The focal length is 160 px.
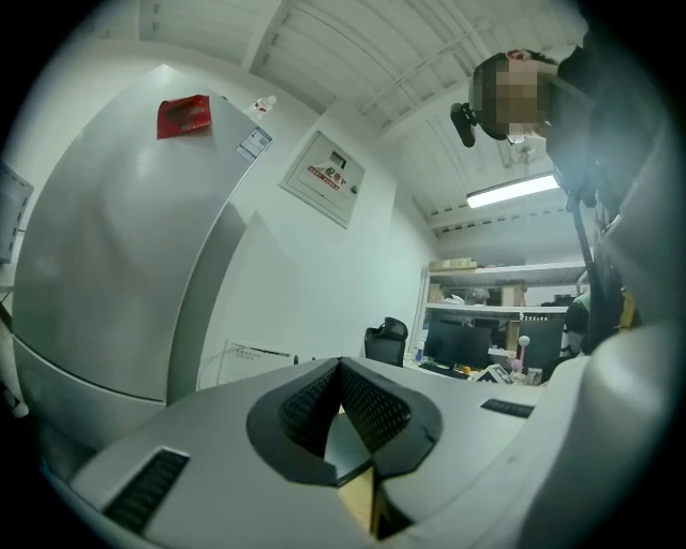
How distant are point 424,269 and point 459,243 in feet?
3.184

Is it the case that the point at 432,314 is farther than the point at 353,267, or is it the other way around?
the point at 432,314

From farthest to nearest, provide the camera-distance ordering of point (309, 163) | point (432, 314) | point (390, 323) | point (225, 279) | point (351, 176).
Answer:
point (432, 314) → point (390, 323) → point (351, 176) → point (309, 163) → point (225, 279)

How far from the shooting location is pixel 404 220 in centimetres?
186.0

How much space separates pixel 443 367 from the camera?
1.302m

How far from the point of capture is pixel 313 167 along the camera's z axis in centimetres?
86.0

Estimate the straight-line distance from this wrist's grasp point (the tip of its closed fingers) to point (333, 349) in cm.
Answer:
89.8

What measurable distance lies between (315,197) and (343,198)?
0.684 feet

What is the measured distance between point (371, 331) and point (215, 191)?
1146 millimetres

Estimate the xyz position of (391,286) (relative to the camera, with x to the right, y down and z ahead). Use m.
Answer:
(0.500, 0.114, 1.629)

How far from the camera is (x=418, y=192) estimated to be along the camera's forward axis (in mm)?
2021

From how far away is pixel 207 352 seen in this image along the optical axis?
532 millimetres

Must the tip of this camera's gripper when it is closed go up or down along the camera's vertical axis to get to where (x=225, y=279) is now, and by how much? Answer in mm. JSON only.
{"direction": "up", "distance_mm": 38}

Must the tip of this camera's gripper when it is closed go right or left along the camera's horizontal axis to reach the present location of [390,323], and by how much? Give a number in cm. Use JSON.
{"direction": "right", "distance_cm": 35.9}

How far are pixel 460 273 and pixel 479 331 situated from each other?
2.499 ft

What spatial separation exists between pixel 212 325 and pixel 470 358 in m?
1.862

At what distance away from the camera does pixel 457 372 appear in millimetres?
1169

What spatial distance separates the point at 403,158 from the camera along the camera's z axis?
1.595m

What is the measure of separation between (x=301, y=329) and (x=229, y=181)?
707 mm

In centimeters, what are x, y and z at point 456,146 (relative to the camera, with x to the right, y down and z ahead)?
(118.9, -136.8, 122.6)

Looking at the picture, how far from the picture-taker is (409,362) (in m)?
1.398

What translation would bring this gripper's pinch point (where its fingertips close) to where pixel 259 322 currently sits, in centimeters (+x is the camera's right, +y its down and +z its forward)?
(-38.9, 15.9, 56.8)

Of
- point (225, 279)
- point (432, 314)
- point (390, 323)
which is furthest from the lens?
point (432, 314)

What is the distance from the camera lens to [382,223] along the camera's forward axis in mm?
1231

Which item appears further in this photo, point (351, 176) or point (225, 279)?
point (351, 176)

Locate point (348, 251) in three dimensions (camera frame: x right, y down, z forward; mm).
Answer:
(35, -154, 1012)

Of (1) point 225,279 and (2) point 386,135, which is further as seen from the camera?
(2) point 386,135
